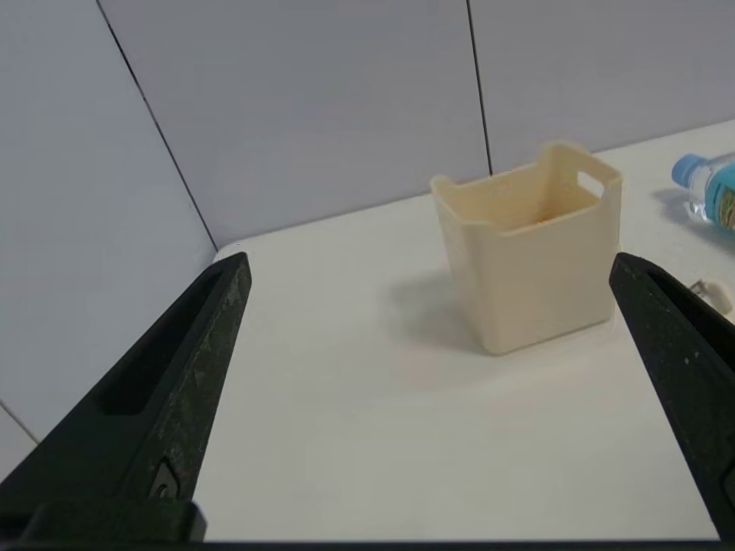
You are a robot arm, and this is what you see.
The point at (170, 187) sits 62.7 centimeters from the camera.
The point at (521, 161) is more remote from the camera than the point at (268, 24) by 9.8 centimeters.
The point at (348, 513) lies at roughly 30.8 centimeters from the camera.
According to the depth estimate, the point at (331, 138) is 64.5 centimeters from the camera.
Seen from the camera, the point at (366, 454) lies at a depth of 34.3 centimeters.
